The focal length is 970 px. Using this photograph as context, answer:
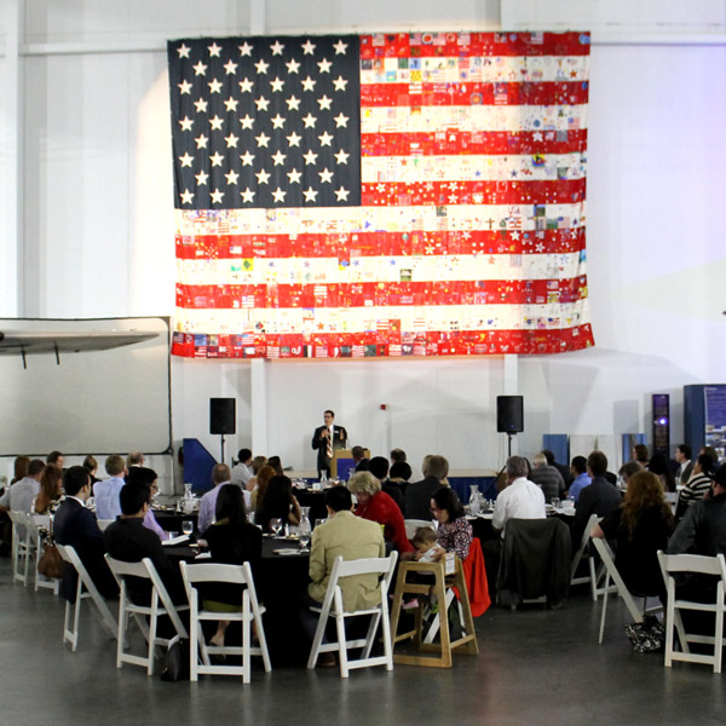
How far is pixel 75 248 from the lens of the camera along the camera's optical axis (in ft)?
46.6

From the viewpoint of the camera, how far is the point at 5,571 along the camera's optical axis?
9.86m

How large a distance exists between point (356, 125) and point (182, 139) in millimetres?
2466

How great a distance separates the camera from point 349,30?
45.4 feet

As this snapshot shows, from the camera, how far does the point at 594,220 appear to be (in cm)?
1377

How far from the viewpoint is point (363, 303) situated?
13.4 metres

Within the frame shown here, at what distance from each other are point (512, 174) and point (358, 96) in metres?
2.39

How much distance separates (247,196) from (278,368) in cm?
247

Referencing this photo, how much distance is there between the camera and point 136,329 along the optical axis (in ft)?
45.5

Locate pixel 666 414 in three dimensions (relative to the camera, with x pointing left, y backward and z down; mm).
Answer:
(-4119, -13195, 699)

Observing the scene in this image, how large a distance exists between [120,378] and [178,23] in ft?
17.1

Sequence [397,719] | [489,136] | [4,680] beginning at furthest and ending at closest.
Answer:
[489,136] > [4,680] > [397,719]

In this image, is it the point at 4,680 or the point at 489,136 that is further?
the point at 489,136

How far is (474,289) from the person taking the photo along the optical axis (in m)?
13.4

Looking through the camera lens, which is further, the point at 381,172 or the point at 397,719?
the point at 381,172

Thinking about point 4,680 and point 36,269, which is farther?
point 36,269

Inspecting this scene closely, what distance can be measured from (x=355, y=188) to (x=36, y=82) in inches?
198

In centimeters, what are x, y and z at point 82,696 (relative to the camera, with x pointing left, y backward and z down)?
(157, -545, 187)

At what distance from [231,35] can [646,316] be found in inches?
282

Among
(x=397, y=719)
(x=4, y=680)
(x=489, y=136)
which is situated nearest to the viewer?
(x=397, y=719)

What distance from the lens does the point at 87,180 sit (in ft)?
46.5

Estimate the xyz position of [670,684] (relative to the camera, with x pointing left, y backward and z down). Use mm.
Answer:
(-1739, -5484, 1815)

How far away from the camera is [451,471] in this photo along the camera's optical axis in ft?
43.6
